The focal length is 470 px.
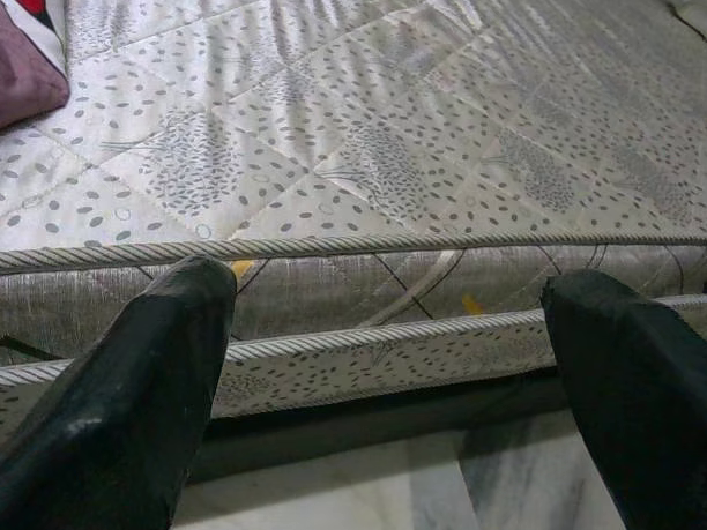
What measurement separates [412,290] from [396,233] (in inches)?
1.73

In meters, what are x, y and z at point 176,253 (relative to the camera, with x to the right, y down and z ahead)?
(-0.106, -0.007, 0.282)

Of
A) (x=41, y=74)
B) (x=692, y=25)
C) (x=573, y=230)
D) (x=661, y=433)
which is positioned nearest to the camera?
(x=661, y=433)

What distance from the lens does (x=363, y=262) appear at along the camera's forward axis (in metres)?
0.328

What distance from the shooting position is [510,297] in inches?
15.55

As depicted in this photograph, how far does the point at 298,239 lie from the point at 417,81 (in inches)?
10.44

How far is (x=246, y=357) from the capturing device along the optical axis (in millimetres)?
325

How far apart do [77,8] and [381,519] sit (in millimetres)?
669

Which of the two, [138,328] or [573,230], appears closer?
[138,328]

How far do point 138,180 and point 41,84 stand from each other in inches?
3.81

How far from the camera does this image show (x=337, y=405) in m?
0.471

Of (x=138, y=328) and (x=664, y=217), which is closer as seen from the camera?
(x=138, y=328)

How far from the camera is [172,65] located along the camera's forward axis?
39.2 centimetres

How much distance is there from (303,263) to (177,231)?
0.081 metres

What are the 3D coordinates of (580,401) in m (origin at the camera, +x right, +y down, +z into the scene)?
(0.042, 0.025, 0.088)

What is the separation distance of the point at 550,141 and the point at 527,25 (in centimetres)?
28.2

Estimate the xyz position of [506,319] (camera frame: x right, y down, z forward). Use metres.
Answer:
(0.132, 0.047, 0.406)

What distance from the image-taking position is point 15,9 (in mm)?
335

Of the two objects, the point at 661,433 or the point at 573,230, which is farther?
the point at 573,230

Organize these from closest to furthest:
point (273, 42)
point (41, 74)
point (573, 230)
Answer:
point (41, 74) → point (573, 230) → point (273, 42)

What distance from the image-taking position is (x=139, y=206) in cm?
29.6

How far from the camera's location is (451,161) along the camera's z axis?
0.419 m

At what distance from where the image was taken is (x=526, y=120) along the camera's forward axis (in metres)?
0.499
